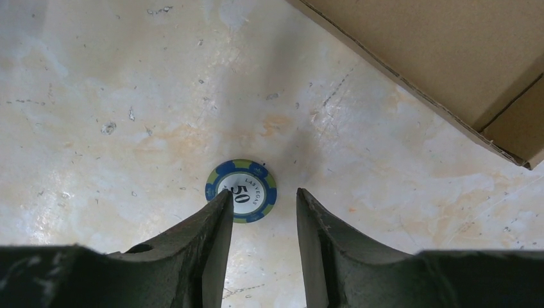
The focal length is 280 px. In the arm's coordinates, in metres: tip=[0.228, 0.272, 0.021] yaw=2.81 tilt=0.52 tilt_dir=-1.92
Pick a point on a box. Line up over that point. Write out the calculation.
Box: pixel (458, 49)
Going straight down, the gripper lands at: (264, 188)
Gap right in the image ≈ 0.090 m
Gap up in the image ≈ 0.073 m
Image right, in the arm's axes = (cos(yaw), sin(yaw)) = (cos(2.81), sin(2.81)) = (-0.946, 0.326)
Image up, in the arm's axes = (-sin(yaw), cos(yaw)) = (-0.326, -0.946)
Move = gap right × image right + gap up × image up = 0.090 × (-0.946, 0.326) + 0.073 × (-0.326, -0.946) = (-0.109, -0.040) m
New position = tip + move = (0.228, 0.272) + (-0.109, -0.040) = (0.119, 0.232) m
Distance to move = √((-0.109)² + (-0.040)²) = 0.116 m
Lined up already (within 0.02 m)? 0.116 ≥ 0.02, so no
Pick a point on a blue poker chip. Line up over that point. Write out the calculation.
Blue poker chip: pixel (240, 176)
Going straight down, the gripper lands at: (264, 188)
Gap right in the image ≈ -0.013 m
Gap up in the image ≈ 0.008 m
Image right, in the arm's axes = (cos(yaw), sin(yaw)) = (cos(2.81), sin(2.81)) = (-0.946, 0.326)
Image up, in the arm's axes = (-sin(yaw), cos(yaw)) = (-0.326, -0.946)
Move = gap right × image right + gap up × image up = -0.013 × (-0.946, 0.326) + 0.008 × (-0.326, -0.946) = (0.010, -0.012) m
New position = tip + move = (0.228, 0.272) + (0.010, -0.012) = (0.238, 0.260) m
Distance to move = √(0.010² + (-0.012)²) = 0.016 m
Lined up already (within 0.02 m)? 0.016 < 0.02, so yes
